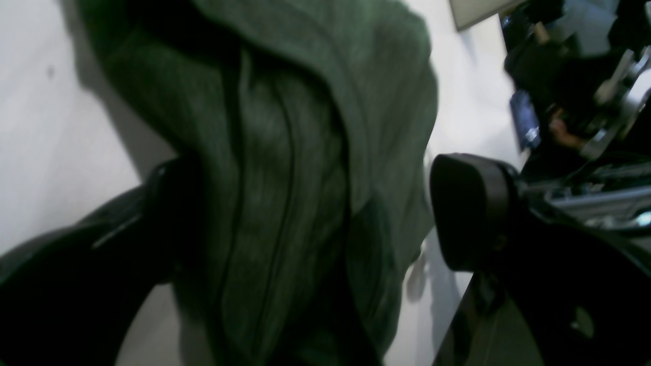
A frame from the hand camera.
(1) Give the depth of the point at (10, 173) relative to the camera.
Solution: Depth: 7.0 cm.
